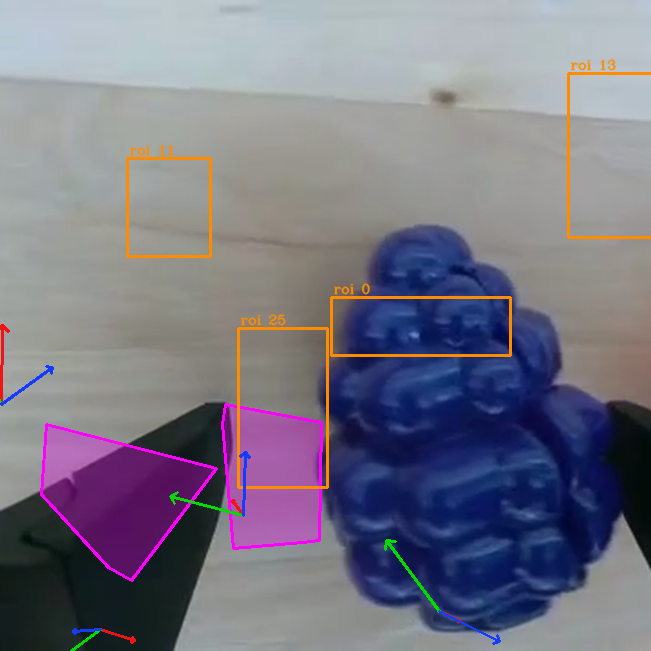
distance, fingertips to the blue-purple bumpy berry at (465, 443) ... 2 cm
